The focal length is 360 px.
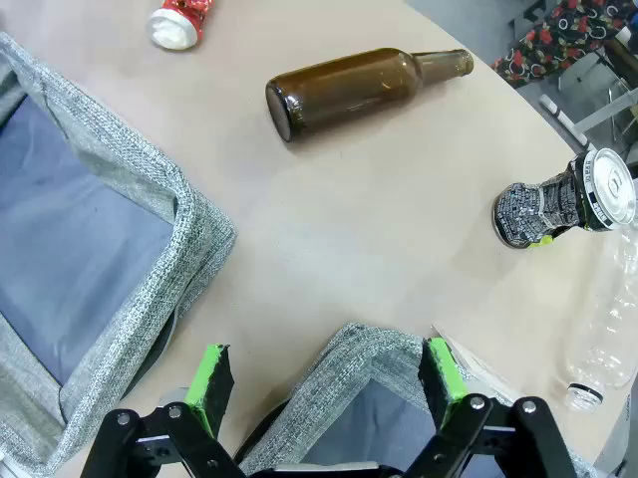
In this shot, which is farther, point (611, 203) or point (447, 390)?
point (611, 203)

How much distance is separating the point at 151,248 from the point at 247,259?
0.242 feet

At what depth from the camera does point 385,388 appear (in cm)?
25.8

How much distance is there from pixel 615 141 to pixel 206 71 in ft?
7.100

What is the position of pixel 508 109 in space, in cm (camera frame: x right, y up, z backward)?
(20.2, 14.7, -32.8)

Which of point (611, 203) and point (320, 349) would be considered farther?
point (320, 349)

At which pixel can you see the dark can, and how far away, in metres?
[562, 203], 0.221 metres

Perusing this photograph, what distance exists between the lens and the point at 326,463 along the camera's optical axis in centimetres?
24.3

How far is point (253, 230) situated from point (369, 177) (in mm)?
103

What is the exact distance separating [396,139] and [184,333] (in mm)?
235

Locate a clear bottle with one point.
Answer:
[602,318]

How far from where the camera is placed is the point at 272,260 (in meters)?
0.268

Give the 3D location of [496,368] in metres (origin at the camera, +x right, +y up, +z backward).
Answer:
(0.158, -0.109, -0.281)

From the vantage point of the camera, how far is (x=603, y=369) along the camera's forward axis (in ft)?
0.984

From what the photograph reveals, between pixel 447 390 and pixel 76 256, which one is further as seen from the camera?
pixel 76 256

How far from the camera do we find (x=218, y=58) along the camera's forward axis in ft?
0.947

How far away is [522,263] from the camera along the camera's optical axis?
0.300 meters

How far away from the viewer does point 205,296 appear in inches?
10.12

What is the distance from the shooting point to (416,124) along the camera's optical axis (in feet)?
1.001
